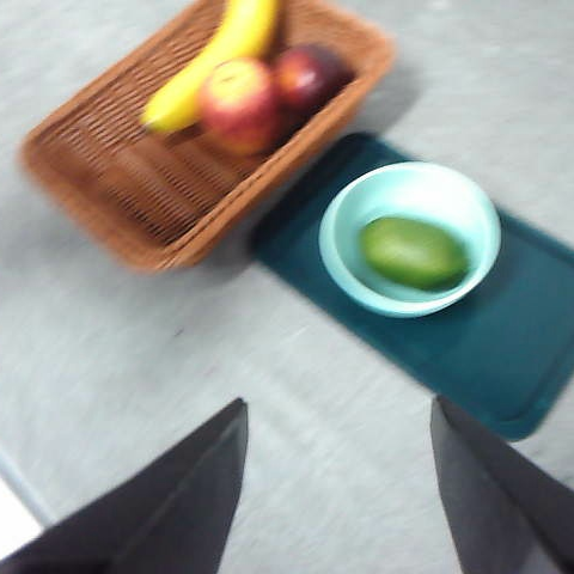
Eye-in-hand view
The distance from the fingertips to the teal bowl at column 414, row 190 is 32.2 centimeters.
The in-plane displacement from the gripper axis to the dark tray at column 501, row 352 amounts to 12.0 centimeters right and 11.7 centimeters down.
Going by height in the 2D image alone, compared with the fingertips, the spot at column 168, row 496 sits lower.
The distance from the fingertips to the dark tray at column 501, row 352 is 29.9 centimeters.
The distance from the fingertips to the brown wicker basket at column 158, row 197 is 40.6 centimeters.
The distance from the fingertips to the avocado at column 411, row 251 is 27.3 centimeters.
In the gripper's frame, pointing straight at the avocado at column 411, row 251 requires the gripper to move down.
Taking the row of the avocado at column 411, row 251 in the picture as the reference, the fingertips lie below it.
